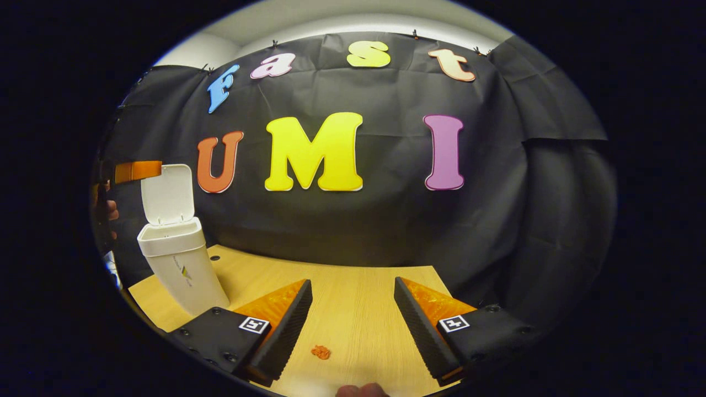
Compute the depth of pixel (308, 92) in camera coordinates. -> From the lens, pixel (308, 92) is about 523 mm away.
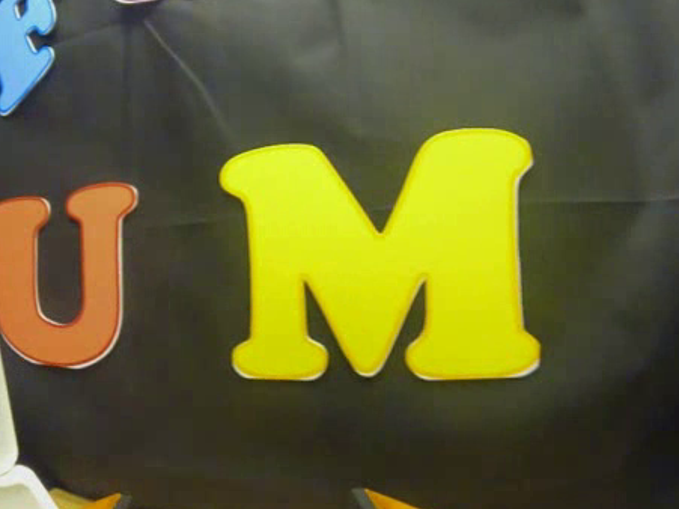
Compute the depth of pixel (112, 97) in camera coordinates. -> From the lens, pixel (112, 97) is about 583 mm away.
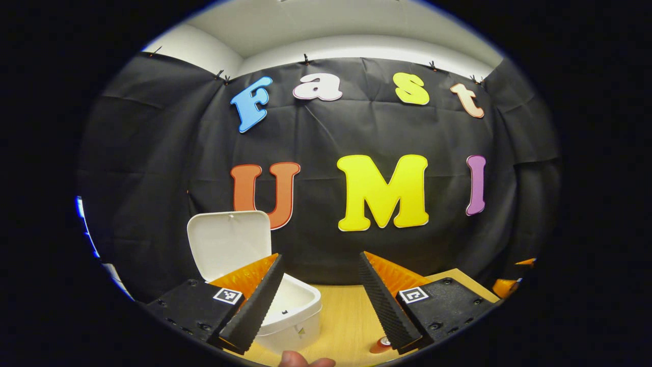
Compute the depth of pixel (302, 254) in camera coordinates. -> From the lens, pixel (302, 254) is about 576 mm away.
